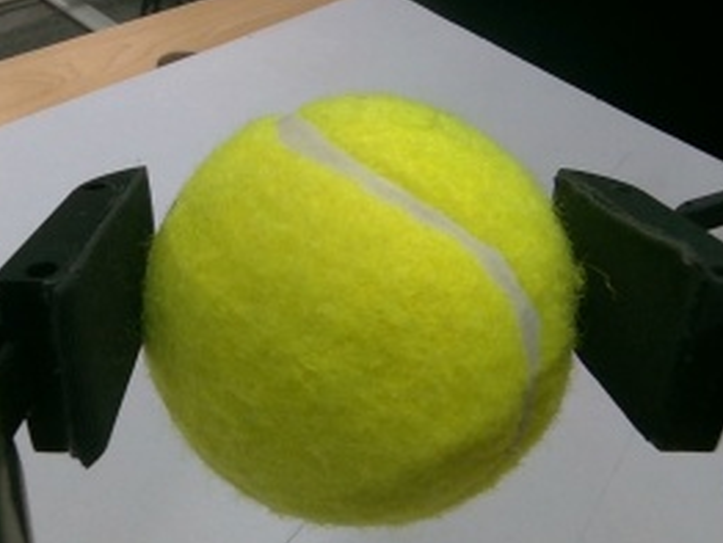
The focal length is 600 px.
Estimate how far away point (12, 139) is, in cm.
38.0
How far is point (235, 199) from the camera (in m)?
0.085
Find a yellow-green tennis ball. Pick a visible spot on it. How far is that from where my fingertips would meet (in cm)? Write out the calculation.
Where the fingertips would meet: at (338, 236), depth ≈ 10.8 cm
Yellow-green tennis ball: at (362, 282), depth ≈ 7.7 cm
Ahead = object depth − fingertip depth = 7.7 − 10.8 = -3.1 cm
Right of the fingertips ≈ 0.2 cm
Down from the fingertips ≈ 0.7 cm
Distance = √(ahead² + right² + down²) = √((-3.1)² + 0.2² + 0.7²) = 3.2 cm
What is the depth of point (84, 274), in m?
0.079
